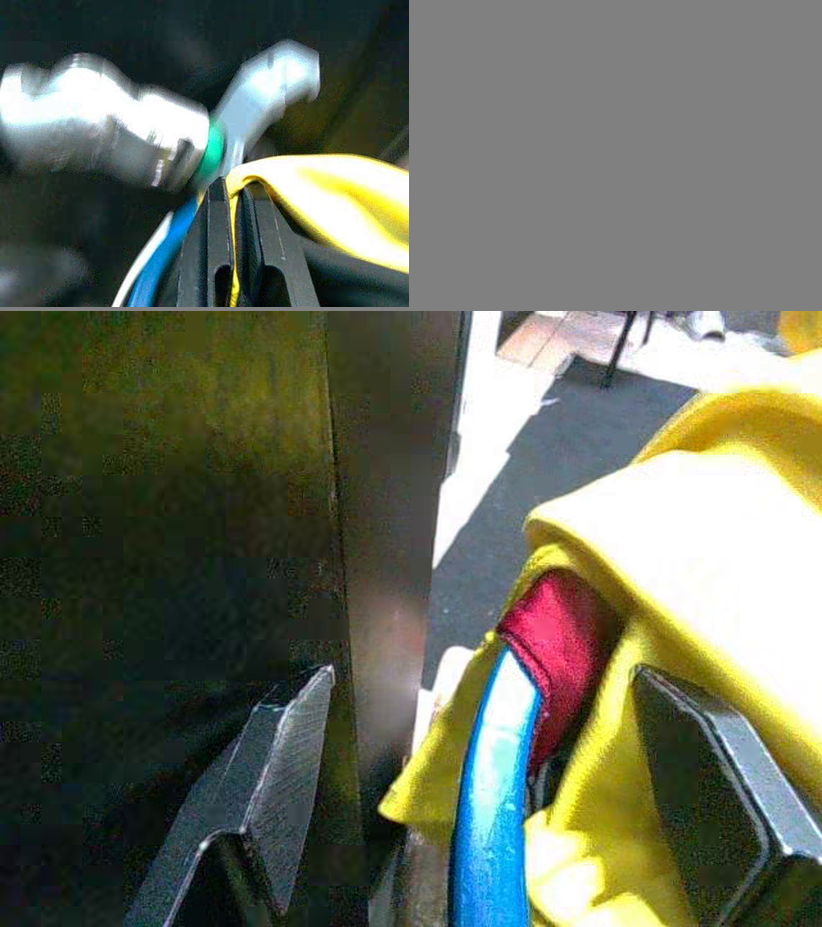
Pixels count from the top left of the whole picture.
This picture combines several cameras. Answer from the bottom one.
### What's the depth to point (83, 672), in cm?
7.2 cm

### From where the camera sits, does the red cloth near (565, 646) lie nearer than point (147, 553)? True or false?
false

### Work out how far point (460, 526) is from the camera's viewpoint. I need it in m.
0.913 m

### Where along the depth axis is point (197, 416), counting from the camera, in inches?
2.8 in

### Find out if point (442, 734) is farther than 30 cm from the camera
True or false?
false

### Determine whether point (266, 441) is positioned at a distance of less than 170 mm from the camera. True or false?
true

